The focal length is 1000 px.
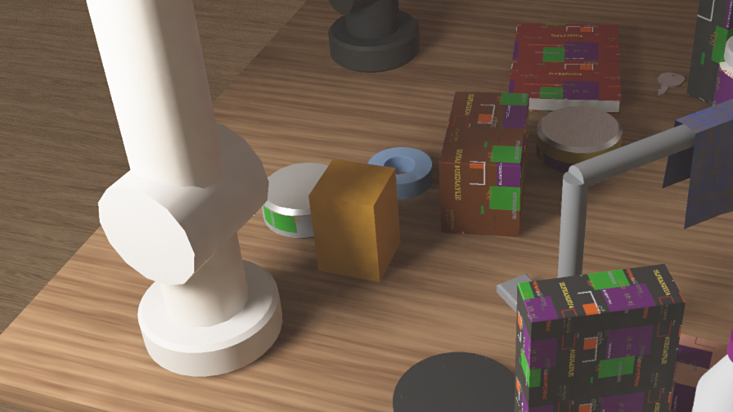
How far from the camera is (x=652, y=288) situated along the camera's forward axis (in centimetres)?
62.7

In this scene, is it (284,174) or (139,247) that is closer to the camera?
(139,247)

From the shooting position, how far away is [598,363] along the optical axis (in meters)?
0.641

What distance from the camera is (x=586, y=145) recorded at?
98.5cm

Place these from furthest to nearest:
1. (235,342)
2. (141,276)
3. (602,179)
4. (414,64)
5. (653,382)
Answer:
(414,64)
(141,276)
(235,342)
(602,179)
(653,382)

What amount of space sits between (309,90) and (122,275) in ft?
1.173

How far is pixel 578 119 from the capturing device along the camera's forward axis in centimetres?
102.3

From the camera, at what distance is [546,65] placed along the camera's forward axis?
45.31 inches

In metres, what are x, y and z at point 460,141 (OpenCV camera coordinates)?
(0.087, -0.059, 0.923)

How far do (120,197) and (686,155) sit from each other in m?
0.436

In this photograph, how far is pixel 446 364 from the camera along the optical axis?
2.644ft

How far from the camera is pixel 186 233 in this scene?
28.44 inches

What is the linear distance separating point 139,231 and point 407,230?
0.293m

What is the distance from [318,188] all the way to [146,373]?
0.698 feet

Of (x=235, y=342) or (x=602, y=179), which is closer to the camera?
(x=602, y=179)

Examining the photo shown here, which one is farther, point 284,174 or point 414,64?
point 414,64

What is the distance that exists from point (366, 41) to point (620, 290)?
0.638 meters

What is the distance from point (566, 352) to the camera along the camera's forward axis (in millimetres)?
632

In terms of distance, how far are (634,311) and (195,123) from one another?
326 millimetres

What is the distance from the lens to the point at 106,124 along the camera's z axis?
8.585 feet

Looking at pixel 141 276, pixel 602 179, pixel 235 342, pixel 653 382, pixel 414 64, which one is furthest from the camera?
pixel 414 64

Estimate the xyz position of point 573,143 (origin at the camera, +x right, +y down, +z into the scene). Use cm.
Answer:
(20.4, -6.2, 98.9)

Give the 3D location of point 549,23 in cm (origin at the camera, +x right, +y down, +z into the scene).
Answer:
(23.2, -23.2, 127.1)
